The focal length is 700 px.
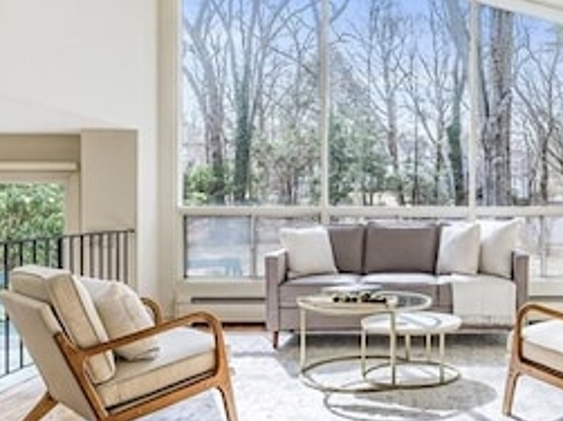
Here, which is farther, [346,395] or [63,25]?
[63,25]

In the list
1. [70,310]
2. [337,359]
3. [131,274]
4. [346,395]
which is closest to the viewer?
[70,310]

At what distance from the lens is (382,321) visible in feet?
14.2

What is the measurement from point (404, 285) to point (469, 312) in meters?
0.53

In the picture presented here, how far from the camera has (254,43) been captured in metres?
6.68

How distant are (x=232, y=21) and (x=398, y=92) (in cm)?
167

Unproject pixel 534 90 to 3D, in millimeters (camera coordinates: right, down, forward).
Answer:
(2322, -1106, 6105)

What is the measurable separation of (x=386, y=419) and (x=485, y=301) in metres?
1.89

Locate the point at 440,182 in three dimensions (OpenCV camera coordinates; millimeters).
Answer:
(1484, -260, 6360)

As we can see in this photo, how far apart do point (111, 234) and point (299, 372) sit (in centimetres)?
214

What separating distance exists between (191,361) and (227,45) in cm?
395

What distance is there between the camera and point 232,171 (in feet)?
22.1

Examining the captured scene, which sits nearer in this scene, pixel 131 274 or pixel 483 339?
pixel 483 339

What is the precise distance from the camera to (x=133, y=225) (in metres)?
6.19

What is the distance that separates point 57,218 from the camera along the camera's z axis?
21.7ft

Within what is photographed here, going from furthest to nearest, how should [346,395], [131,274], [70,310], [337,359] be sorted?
[131,274], [337,359], [346,395], [70,310]

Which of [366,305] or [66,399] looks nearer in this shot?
[66,399]

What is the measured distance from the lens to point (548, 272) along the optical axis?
6088mm

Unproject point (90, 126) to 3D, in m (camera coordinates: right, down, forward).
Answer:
(-1.43, -0.67, 6.00)

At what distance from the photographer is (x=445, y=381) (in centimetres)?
405

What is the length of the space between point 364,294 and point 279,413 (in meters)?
0.96

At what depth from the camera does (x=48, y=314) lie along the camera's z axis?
3.10m

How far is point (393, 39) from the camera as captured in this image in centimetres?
642
